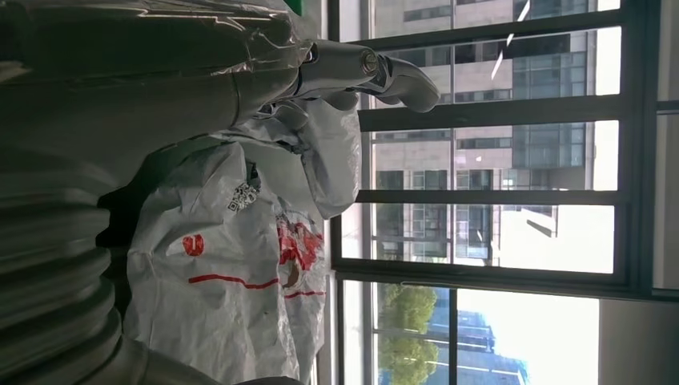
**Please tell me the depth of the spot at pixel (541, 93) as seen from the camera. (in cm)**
That's 253 centimeters.

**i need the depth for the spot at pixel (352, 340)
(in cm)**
The spot at pixel (352, 340) sits about 322 centimeters away.

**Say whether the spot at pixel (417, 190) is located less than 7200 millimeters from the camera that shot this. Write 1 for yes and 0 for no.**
1

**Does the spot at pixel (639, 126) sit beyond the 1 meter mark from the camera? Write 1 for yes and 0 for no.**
1

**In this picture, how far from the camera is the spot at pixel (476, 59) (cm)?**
Its depth is about 270 centimeters.

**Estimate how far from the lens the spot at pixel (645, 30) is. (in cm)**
Roughly 227 centimeters from the viewpoint.

